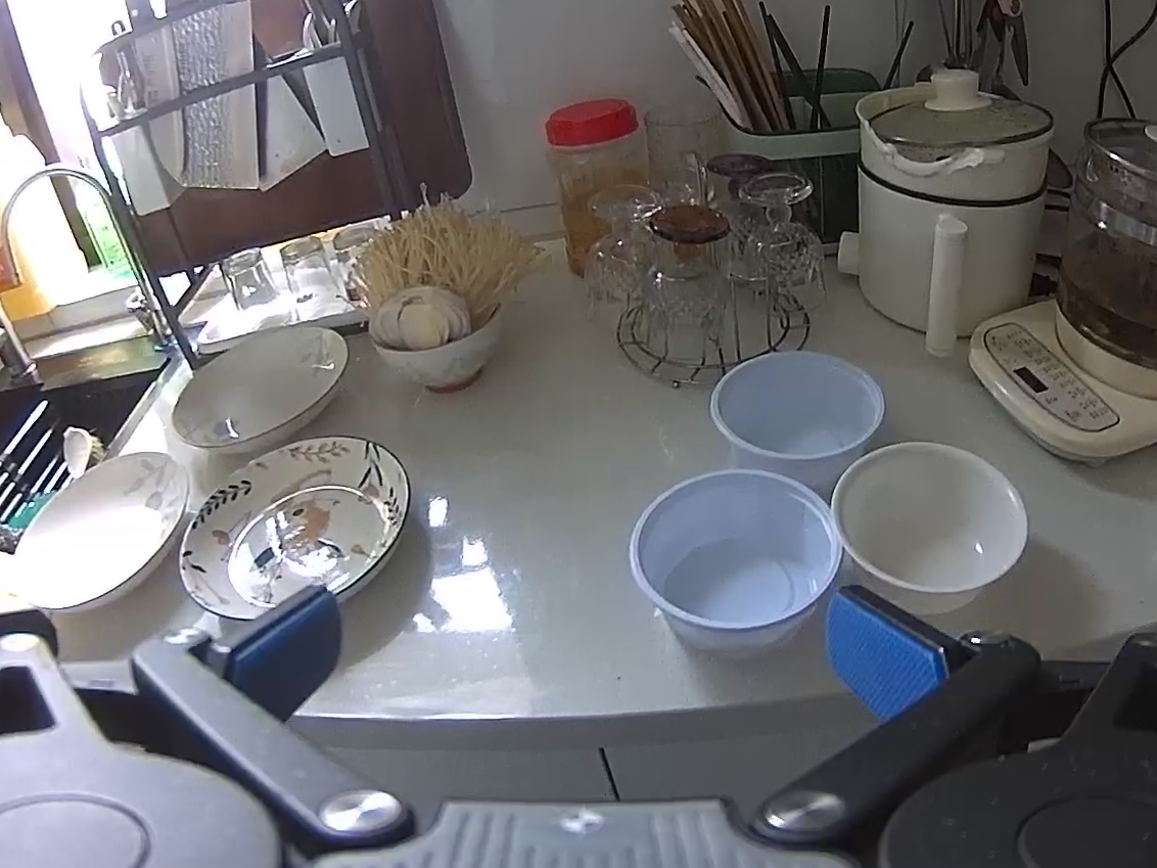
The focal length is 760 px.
Can you tell me if the leaf-patterned plate near x=320, y=510 is right or left of the white pot near x=899, y=279 in this shot?

left

Is the measured width of the small pale blue bowl near x=791, y=413 above 20 cm? Return a boolean.

false

The leaf-patterned plate near x=320, y=510 stays put; if you carried the small pale blue bowl near x=791, y=413 there, would you move it right or left across the image?

left

In this photo, which way must the leaf-patterned plate near x=320, y=510 travel vertically to reach the white pot near x=899, y=279: up or down?

up

From the white pot near x=899, y=279, which vertical direction in the image leads to the small pale blue bowl near x=791, y=413? Say up or down.

down

